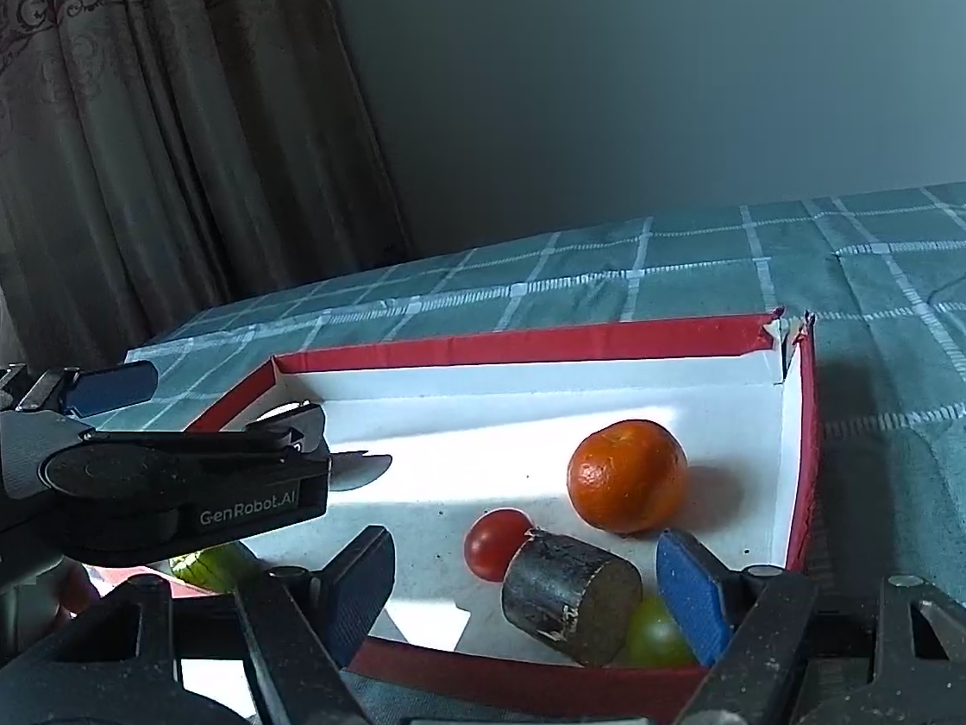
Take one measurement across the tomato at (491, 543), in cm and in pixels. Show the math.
True size ~ 2.7 cm
Endpoints: (474, 574), (511, 509)
Size in the image = sqrt((511 - 474)**2 + (574 - 509)**2) = 75 px
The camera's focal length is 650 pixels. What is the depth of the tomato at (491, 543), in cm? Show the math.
Distance = focal length * true size / size in the image = 650 * 2.7 / 75 = 23.4 cm
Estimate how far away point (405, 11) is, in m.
1.132
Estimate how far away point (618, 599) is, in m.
0.180
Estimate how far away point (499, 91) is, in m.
1.137
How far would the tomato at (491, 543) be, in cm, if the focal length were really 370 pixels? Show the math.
Distance = focal length * true size / size in the image = 370 * 2.7 / 75 = 13.3 cm
